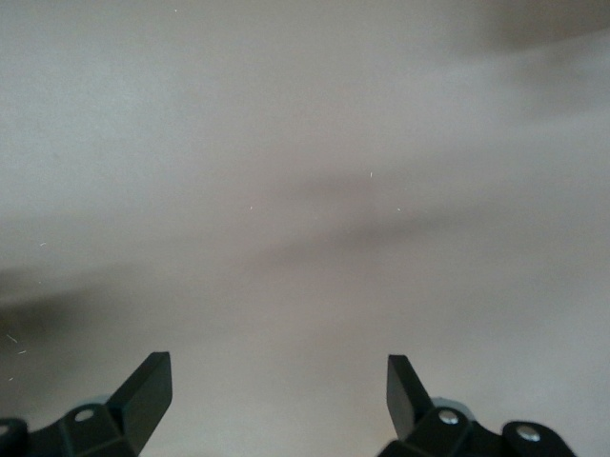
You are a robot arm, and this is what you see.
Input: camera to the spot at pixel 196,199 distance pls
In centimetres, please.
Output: 50 centimetres.
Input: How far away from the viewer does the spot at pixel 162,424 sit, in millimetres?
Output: 584 millimetres.
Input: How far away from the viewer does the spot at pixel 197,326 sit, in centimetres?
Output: 55 centimetres.
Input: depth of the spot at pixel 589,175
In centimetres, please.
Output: 55 centimetres.
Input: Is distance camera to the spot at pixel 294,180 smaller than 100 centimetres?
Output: Yes.
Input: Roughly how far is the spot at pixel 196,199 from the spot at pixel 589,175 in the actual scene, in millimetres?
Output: 582 millimetres.
